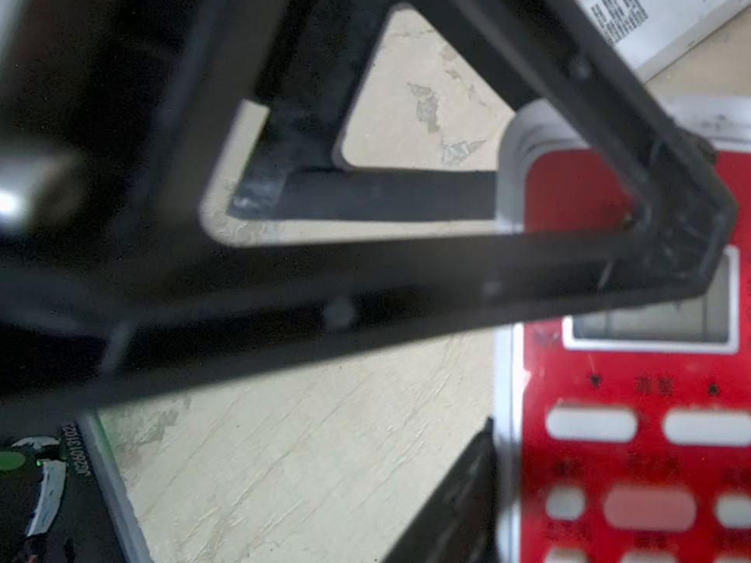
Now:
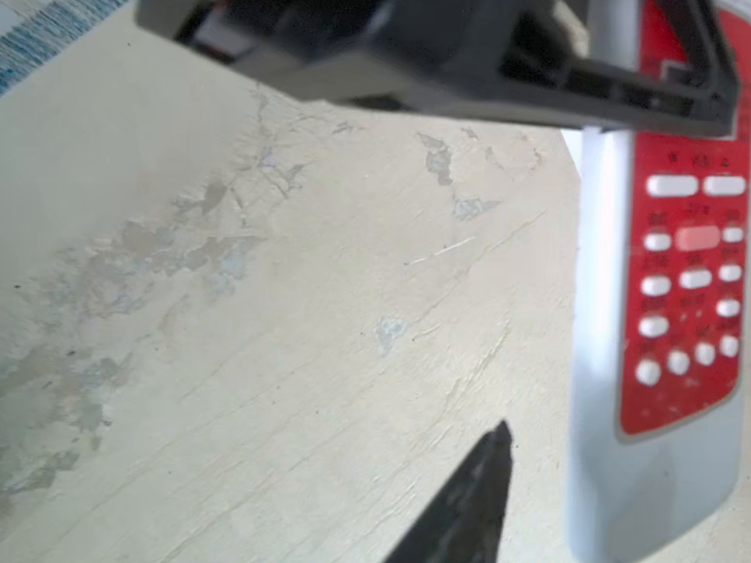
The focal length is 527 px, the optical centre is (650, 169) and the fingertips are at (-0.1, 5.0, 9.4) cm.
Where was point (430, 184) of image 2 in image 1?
[421, 133]
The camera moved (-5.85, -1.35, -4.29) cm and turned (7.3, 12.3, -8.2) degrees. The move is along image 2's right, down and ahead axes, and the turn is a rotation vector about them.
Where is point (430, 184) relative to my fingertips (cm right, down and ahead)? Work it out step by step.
In image 1: (421, 133)
Lens distortion: small
Corrected for the turn = (421, 133) rotated by (-7.3, -12.3, 8.2) degrees = (276, 155)
Parallax in x = 276 - 430 = -154 px
Pixels from centre = 276 - 650 = -374 px
Depth = (focal length × move right - pixels from centre × move ahead) / parallax = (527 × (-5.85) - (-374) × (-4.29)) / (-154) = (-3082.95 - 1604.46) / (-154) = -4687.41 / (-154) = 30.4 cm
Right of the camera = (x - centre x) × depth / focal length = (430 - 650) × 30.4 / 527 = -12.7 cm
Down from the camera = (y - centre y) × depth / focal length = (184 - 169) × 30.4 / 527 = 0.9 cm
Offset = (right, down, depth) - fingertips = (-12.7, 0.9, 30.4) - (-0.1, 5.0, 9.4) = (-12.6, -4.1, 21.0) cm
Between the fingers? no
